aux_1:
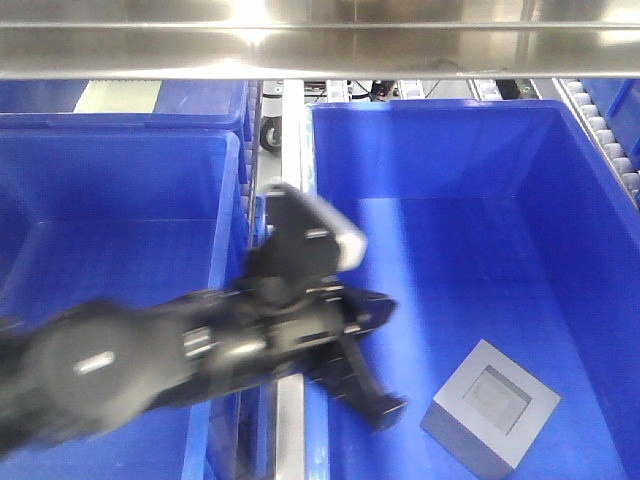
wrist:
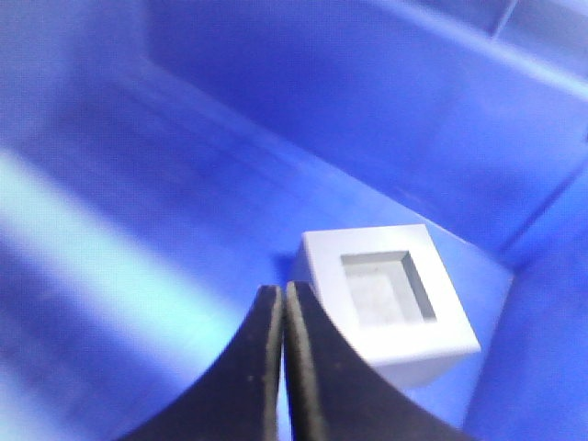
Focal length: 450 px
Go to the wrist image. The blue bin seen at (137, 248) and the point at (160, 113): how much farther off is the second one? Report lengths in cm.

11.1 cm

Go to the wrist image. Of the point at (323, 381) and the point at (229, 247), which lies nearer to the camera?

the point at (323, 381)

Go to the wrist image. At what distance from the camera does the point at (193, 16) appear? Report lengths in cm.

46.0 cm

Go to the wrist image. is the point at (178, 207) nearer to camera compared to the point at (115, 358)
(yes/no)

no

